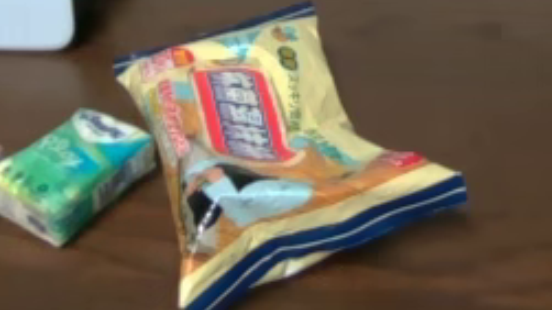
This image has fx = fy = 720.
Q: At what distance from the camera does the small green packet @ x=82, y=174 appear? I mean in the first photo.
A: Maybe 13.4 inches.
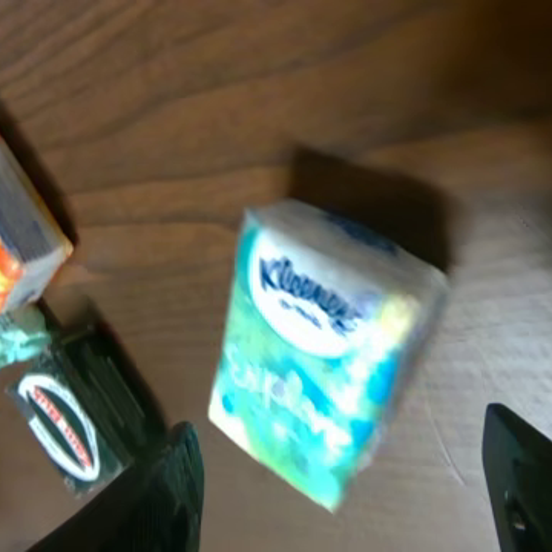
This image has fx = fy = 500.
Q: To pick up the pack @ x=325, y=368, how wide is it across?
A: That'd be about 2.0 inches.
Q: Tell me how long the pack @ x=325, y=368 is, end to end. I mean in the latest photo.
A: Estimated 2.9 inches.
